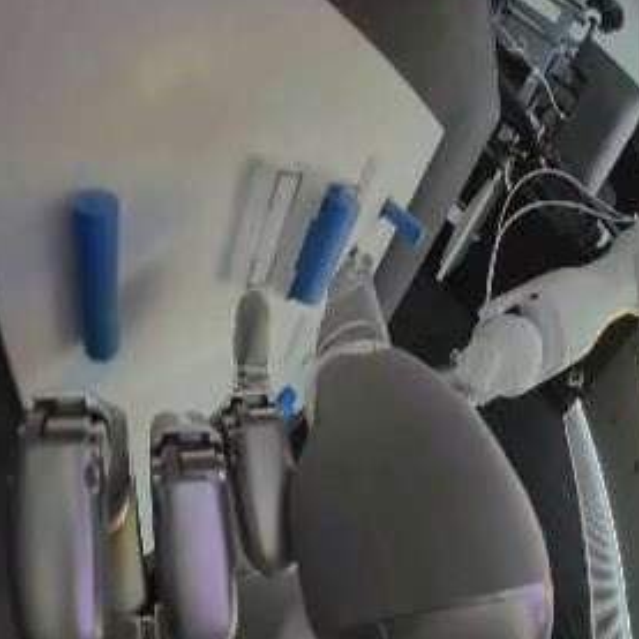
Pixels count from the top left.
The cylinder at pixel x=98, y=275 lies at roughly 80 mm from the camera.
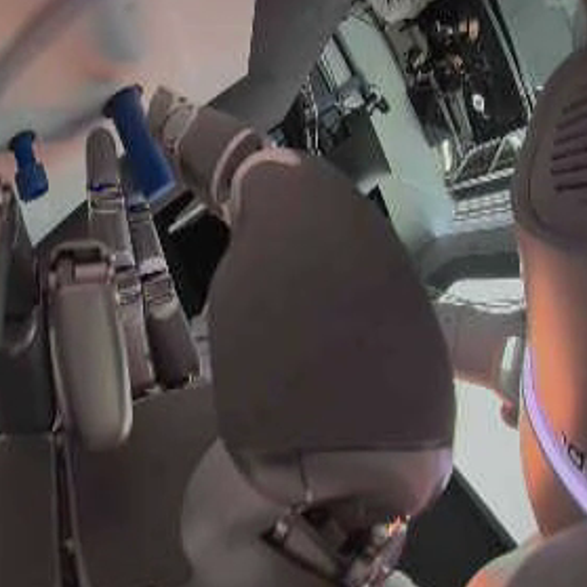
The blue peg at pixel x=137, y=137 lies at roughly 99 mm from the camera.
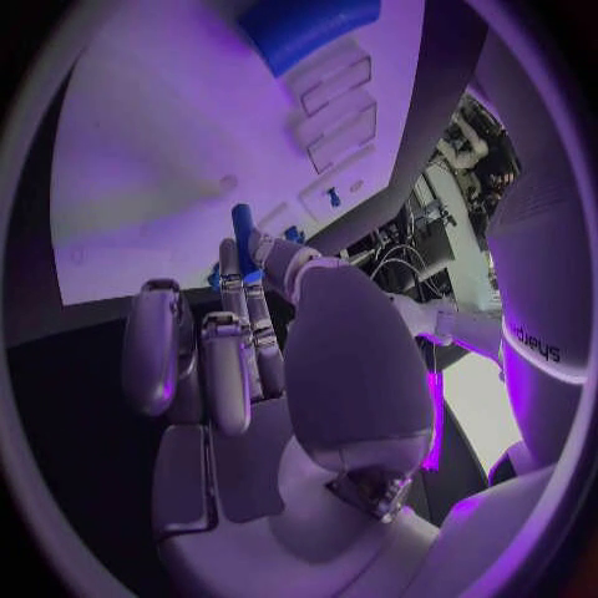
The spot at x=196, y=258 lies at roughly 196 mm from the camera.
